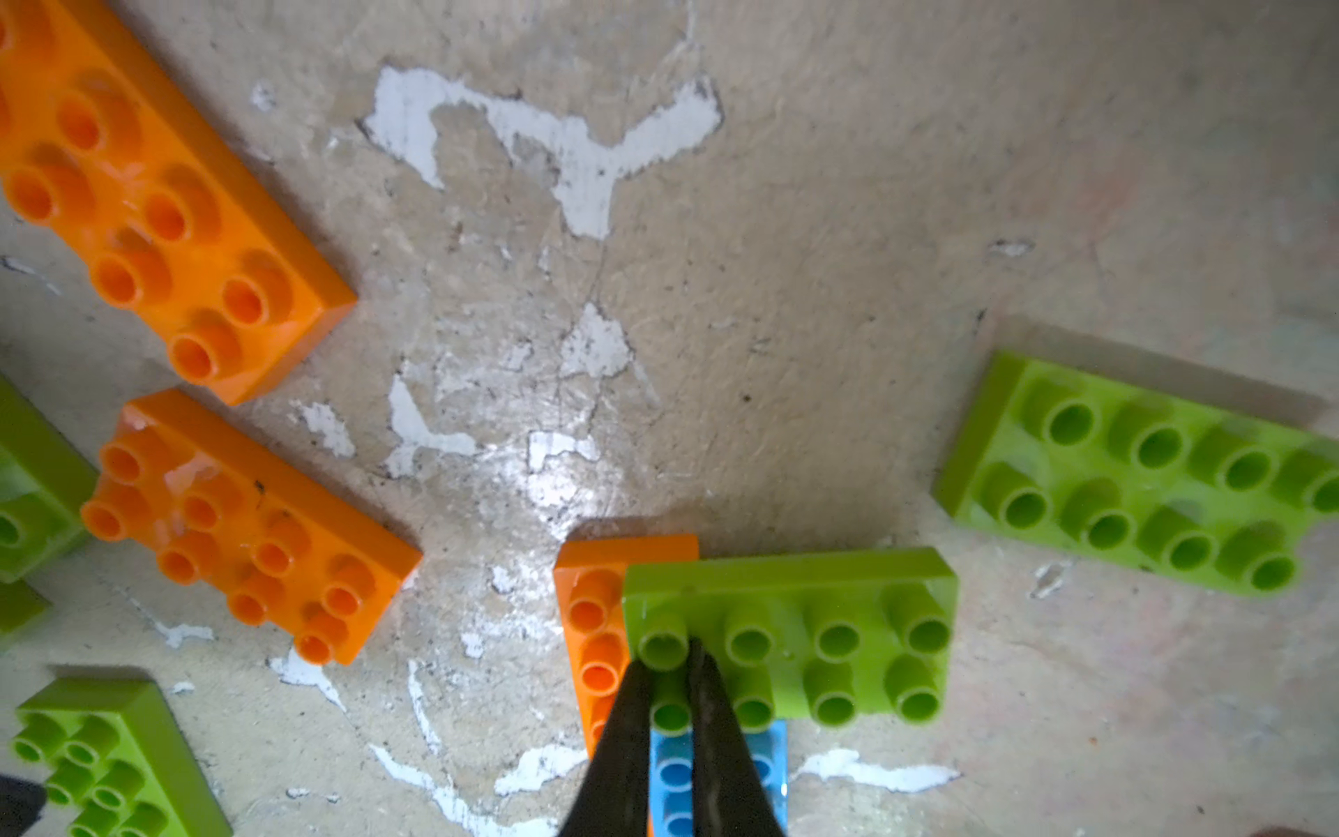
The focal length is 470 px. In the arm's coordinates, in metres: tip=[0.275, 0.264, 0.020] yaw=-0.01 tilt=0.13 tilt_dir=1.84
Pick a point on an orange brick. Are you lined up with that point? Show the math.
Orange brick: at (591, 624)
Spot straight below the gripper: (669, 685)
Gap right in the image ≈ -0.017 m
Gap up in the image ≈ 0.008 m
Image right, in the arm's axes = (cos(yaw), sin(yaw)) = (cos(-0.01), sin(-0.01)) = (1.000, -0.010)
Image up, in the arm's axes = (-sin(yaw), cos(yaw)) = (0.010, 1.000)
Move = gap right * image right + gap up * image up = -0.017 * (1.000, -0.010) + 0.008 * (0.010, 1.000) = (-0.017, 0.008) m
Goal = tip + move = (0.275, 0.264) + (-0.017, 0.008) = (0.258, 0.272) m
Length of the move = sqrt((-0.017)^2 + 0.008^2) = 0.019 m
Lined up (within 0.02 m)? 0.019 < 0.02, so yes
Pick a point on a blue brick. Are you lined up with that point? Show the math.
Blue brick: at (674, 775)
Spot straight below the gripper: (669, 685)
Gap right in the image ≈ 0.001 m
Gap up in the image ≈ -0.024 m
Image right, in the arm's axes = (cos(yaw), sin(yaw)) = (cos(-0.01), sin(-0.01)) = (1.000, -0.010)
Image up, in the arm's axes = (-sin(yaw), cos(yaw)) = (0.010, 1.000)
Move = gap right * image right + gap up * image up = 0.001 * (1.000, -0.010) + (-0.024) * (0.010, 1.000) = (0.001, -0.024) m
Goal = tip + move = (0.275, 0.264) + (0.001, -0.024) = (0.276, 0.240) m
Length of the move = sqrt(0.001^2 + (-0.024)^2) = 0.024 m
Lined up (within 0.02 m)? 0.024 >= 0.02, so no
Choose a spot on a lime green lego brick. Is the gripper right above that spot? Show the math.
Lime green lego brick: at (796, 637)
Spot straight below the gripper: (669, 685)
Gap right in the image ≈ 0.025 m
Gap up in the image ≈ 0.011 m
Image right, in the arm's axes = (cos(yaw), sin(yaw)) = (cos(-0.01), sin(-0.01)) = (1.000, -0.010)
Image up, in the arm's axes = (-sin(yaw), cos(yaw)) = (0.010, 1.000)
Move = gap right * image right + gap up * image up = 0.025 * (1.000, -0.010) + 0.011 * (0.010, 1.000) = (0.025, 0.011) m
Goal = tip + move = (0.275, 0.264) + (0.025, 0.011) = (0.300, 0.275) m
Length of the move = sqrt(0.025^2 + 0.011^2) = 0.027 m
Lined up (within 0.02 m)? 0.027 >= 0.02, so no
